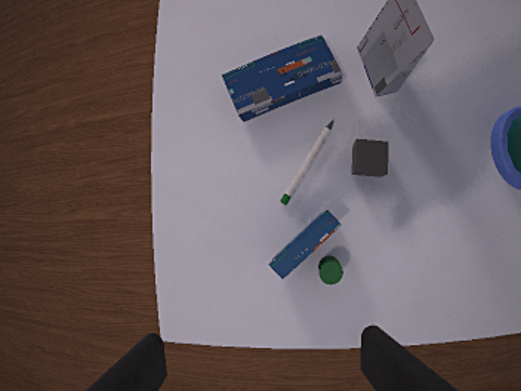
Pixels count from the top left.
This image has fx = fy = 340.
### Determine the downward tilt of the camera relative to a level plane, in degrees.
81

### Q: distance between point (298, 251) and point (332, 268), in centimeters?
3.5

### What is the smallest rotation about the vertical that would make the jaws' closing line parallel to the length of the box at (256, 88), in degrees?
20

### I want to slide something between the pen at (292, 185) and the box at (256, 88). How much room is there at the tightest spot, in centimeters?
3.2

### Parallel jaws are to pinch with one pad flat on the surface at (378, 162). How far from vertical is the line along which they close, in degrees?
0

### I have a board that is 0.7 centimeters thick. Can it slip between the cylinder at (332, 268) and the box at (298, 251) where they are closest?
Yes

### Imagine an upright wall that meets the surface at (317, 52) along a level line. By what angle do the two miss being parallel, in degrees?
90

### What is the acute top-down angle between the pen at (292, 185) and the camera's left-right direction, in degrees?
59

